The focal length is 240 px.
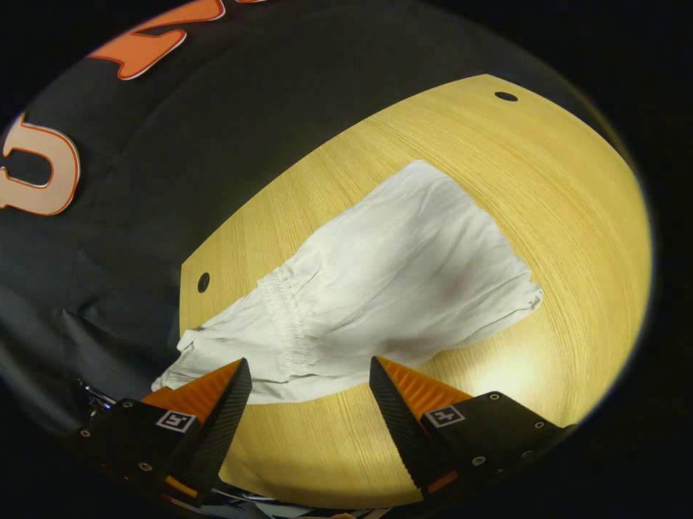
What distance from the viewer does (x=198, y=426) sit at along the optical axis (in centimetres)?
5.3

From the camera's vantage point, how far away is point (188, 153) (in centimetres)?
28.9

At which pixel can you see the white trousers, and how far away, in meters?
(411, 274), 0.218 meters

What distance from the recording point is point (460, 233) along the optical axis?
210 millimetres

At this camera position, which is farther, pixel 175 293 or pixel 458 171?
pixel 175 293

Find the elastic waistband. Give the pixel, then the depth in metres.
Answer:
(286, 324), 0.269 metres

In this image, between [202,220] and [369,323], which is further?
[202,220]

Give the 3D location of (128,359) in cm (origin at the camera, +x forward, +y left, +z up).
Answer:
(50.6, 81.3, -44.7)

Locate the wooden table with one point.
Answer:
(562, 216)

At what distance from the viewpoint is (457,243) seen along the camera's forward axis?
0.208m

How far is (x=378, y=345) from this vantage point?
0.699 ft

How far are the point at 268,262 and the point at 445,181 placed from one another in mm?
326

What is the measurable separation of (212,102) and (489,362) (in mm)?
520

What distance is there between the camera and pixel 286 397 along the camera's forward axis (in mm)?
250

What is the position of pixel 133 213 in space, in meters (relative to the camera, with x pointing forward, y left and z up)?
(0.313, 0.427, 0.115)

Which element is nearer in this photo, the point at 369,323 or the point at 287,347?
the point at 369,323

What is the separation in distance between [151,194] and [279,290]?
0.341 m

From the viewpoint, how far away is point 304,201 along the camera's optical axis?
413mm

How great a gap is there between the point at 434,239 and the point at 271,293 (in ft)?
0.684

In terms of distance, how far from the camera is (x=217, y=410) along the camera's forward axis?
0.235ft
